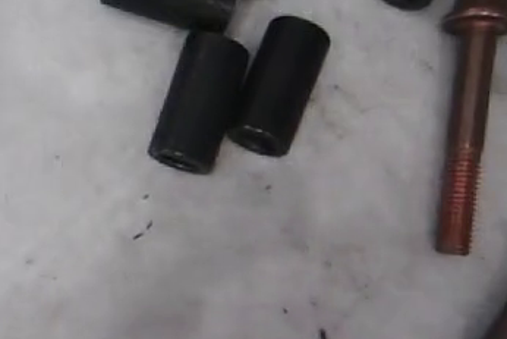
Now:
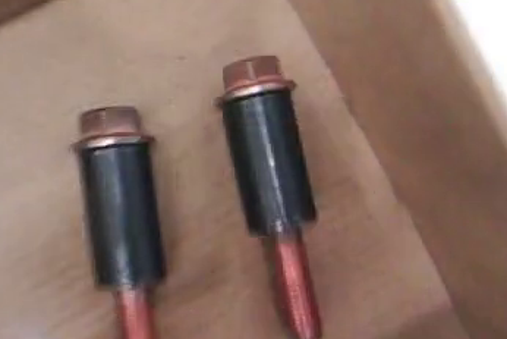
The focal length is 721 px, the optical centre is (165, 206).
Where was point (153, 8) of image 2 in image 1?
out of view
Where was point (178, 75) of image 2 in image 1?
out of view
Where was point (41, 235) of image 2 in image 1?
out of view
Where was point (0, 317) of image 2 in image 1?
out of view
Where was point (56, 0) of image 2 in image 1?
out of view
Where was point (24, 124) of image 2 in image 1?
out of view
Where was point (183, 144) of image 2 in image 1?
out of view
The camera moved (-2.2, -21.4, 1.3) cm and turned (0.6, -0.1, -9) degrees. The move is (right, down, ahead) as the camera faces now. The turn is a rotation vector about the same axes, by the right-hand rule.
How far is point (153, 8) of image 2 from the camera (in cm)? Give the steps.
Same point in image 1: out of view, so can't triangulate
Estimated depth ≈ 21.0 cm
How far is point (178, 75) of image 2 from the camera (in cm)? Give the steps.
Same point in image 1: out of view, so can't triangulate
Estimated depth ≈ 21.2 cm
